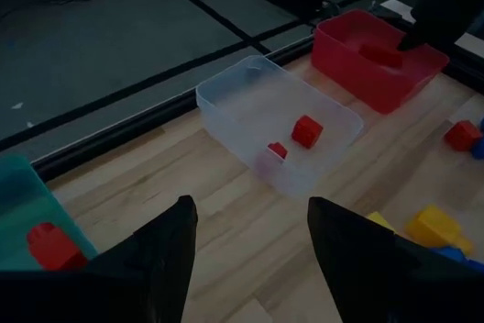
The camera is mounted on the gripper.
In image coordinates where x increases rightward, what sign, positive or negative, does the horizontal displacement from the yellow block at (433, 229) to the red block at (306, 131) have? Format: JSON
Answer: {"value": "negative"}
In this photo, which way should my eyes move to go from the yellow block at (433, 229) to the red block at (306, 131), right or left? Format: JSON
Answer: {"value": "left"}
